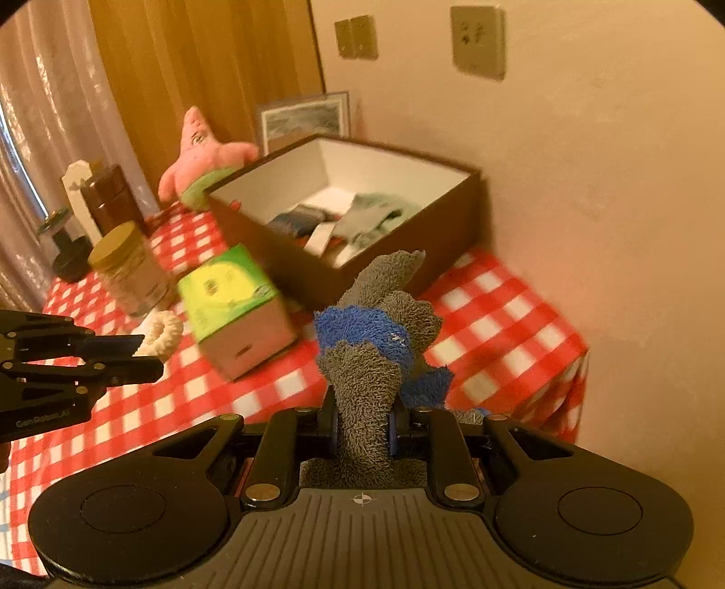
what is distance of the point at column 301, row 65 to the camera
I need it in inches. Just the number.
26.1

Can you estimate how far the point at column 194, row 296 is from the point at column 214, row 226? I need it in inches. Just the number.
12.9

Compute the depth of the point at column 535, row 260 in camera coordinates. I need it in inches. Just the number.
14.7

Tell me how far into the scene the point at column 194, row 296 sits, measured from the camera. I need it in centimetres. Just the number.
35.1

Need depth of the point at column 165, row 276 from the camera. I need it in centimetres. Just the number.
46.8

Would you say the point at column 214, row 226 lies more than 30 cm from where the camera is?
Yes

